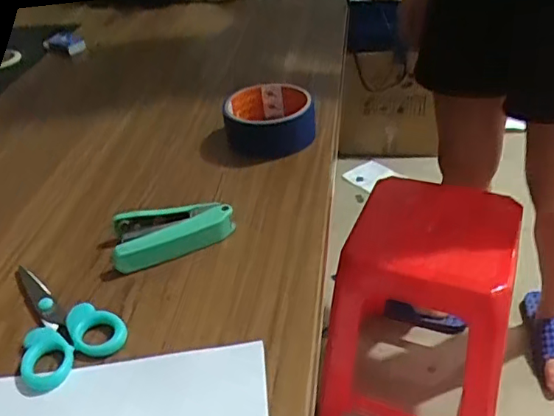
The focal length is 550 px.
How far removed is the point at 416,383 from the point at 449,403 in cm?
8.1

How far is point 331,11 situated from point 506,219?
50.0 centimetres

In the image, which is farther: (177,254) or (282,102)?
(282,102)

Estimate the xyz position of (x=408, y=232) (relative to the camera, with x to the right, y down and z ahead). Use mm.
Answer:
(261, 49, 1083)

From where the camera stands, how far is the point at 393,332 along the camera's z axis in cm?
125.8

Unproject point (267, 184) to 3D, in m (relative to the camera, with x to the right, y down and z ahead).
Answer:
(-0.008, -0.020, 0.462)

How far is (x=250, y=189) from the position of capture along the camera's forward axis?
0.462m

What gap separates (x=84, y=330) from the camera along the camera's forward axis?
0.340 metres

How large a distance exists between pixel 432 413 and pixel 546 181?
0.526m

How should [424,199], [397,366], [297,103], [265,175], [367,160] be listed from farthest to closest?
[367,160], [397,366], [424,199], [297,103], [265,175]

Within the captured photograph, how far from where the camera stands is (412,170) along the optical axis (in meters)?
1.825

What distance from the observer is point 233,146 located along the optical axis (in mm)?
528

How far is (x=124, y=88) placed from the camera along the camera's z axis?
0.672 metres

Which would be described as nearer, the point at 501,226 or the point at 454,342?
the point at 501,226

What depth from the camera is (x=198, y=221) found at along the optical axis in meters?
0.399

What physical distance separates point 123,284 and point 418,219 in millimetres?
766

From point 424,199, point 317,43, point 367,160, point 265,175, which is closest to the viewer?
point 265,175

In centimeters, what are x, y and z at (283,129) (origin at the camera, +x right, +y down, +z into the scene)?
(0.6, -7.0, 49.1)

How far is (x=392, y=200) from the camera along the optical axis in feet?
3.453

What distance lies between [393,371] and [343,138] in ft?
2.344

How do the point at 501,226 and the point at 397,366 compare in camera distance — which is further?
the point at 397,366

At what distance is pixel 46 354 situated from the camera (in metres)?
0.337

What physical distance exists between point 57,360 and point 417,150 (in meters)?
1.526
